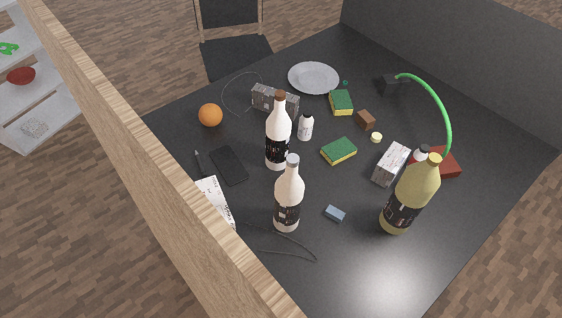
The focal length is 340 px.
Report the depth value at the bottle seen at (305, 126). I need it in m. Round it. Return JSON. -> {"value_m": 1.13}
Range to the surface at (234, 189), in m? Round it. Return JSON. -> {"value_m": 1.06}
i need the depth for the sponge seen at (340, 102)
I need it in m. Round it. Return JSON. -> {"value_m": 1.27}
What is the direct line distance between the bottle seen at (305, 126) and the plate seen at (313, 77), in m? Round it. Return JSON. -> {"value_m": 0.36}
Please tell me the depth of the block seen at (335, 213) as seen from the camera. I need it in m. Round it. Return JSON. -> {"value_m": 1.00}
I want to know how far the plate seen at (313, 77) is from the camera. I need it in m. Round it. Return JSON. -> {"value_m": 1.41}
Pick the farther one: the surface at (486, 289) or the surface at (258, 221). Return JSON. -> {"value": "surface at (486, 289)"}
